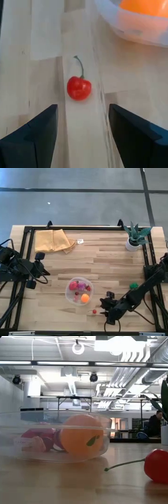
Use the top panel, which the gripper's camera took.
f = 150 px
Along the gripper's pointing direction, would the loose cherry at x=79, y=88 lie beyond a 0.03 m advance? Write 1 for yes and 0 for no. 1
